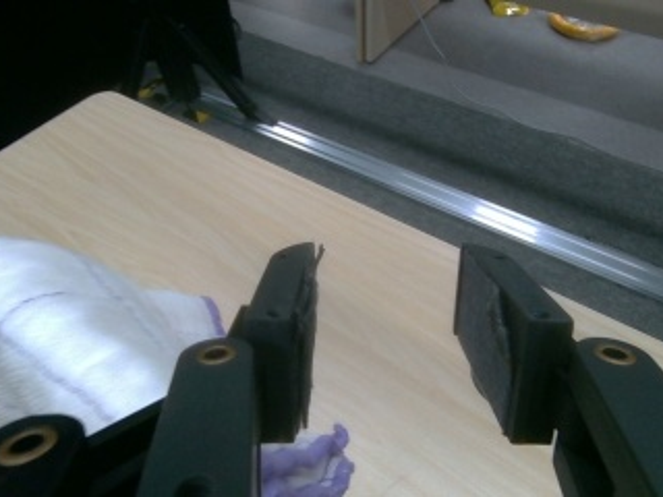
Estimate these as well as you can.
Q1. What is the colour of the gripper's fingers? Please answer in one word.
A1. Black

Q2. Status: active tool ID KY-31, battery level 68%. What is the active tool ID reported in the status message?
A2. The active tool ID is KY-31.

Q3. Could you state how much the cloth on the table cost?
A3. The price of the cloth cannot be determined from the photo.

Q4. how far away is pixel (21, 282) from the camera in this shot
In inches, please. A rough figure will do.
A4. Pixel (21, 282) appears at a camera distance of 6 inches.

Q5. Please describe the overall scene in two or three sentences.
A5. Two dark gripper fingers extend over a light wood-grain table, with a white cloth edged in purple lying on the left side. Beyond the table, a shiny metal rail runs diagonally across a grey floor area. A few yellow items are partly visible in the background.

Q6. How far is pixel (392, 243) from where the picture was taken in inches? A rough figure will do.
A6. The camera is separated from pixel (392, 243) by 15 inches.

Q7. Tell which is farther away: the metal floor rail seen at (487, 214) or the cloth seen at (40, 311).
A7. Between the cloth seen at (40, 311) and the metal floor rail seen at (487, 214), the one that lies farther from the camera is the metal floor rail.

